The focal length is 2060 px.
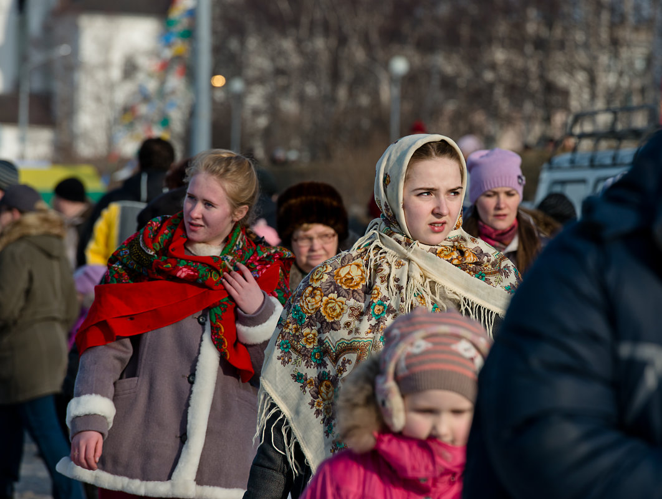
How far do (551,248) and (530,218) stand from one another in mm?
7241

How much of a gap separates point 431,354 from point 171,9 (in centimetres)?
2468

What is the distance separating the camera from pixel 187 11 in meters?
27.5

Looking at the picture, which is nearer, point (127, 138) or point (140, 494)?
point (140, 494)

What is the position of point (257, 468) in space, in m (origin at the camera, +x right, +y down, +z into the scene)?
(-0.22, 0.66, 6.21)

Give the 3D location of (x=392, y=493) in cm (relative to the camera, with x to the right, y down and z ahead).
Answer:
(13, 53, 446)

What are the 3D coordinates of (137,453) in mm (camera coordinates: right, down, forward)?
(-685, 724, 7289)

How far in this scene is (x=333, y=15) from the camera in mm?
78500

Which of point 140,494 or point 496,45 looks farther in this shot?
point 496,45

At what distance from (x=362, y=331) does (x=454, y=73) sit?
227ft

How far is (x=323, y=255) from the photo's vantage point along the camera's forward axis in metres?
9.17

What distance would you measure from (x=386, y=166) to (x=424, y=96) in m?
69.0

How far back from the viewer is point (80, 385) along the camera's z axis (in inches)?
284

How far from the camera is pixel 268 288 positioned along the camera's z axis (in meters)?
7.55

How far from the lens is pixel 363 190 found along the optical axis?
48156 mm

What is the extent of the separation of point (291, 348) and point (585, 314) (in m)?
3.32

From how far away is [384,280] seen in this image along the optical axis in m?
6.10

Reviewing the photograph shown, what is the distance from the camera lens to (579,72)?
61.2m

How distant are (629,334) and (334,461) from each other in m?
1.75

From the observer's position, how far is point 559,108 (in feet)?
206

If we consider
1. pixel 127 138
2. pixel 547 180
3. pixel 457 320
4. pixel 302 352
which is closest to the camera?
pixel 457 320

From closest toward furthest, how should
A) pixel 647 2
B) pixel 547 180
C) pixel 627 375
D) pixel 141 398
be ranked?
pixel 627 375
pixel 141 398
pixel 547 180
pixel 647 2
